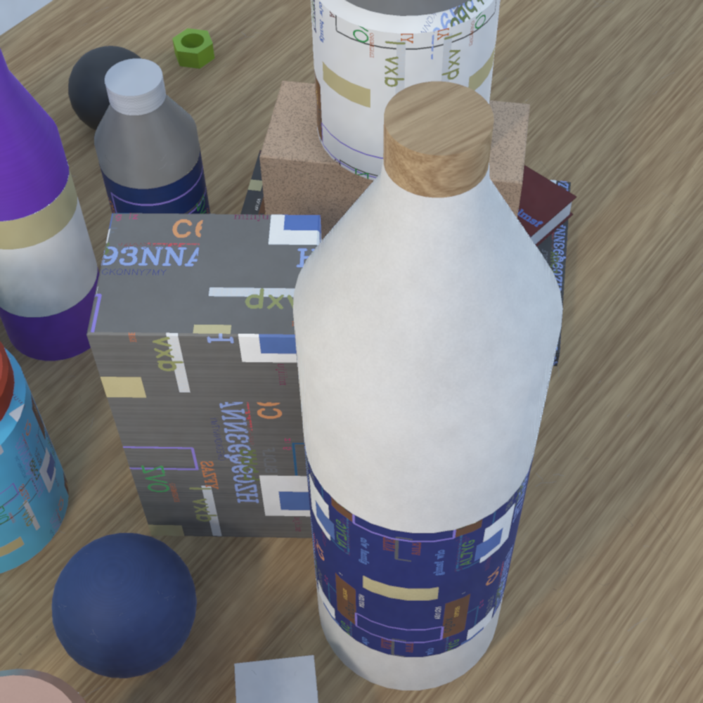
1. Checking: how far is pixel (206,63) from my camera right now? [centimetres]
80.7 cm
2. I want to know how far the bottle at (148,145) is from the camera. [centimetres]
60.8 cm
3. Find the distance between pixel (359,35) and the camera. [centimetres]
51.4 cm
4. Say whether the box at (207,368) is located less than 81 cm from the camera that shot this.
yes
5. Check whether the nut at (193,48) lies at a greater depth than pixel (33,427).
yes
6. Which is nearest the camera out of pixel (200,449) and pixel (143,15)?
pixel (200,449)
